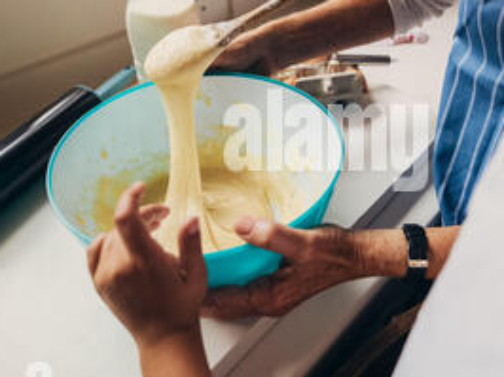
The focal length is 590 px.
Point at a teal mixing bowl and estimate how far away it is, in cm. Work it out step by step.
Pixel: (144, 156)
Endpoints: (50, 167), (342, 148)
Apparent size = √((342 - 50)² + (167 - 148)²) = 293 px
Real size ≈ 29.8 cm
Distance = focal length · real size / apparent size = 590 · 29.8 / 293 = 60.0 cm
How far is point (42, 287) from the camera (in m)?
0.53
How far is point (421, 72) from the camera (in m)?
0.82
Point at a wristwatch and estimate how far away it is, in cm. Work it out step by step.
Pixel: (417, 251)
Endpoints: (415, 224), (419, 277)
Apparent size = √((419 - 415)² + (277 - 224)²) = 53 px
Real size ≈ 5.0 cm
Distance = focal length · real size / apparent size = 590 · 5.0 / 53 = 55.7 cm
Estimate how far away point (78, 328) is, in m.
0.50
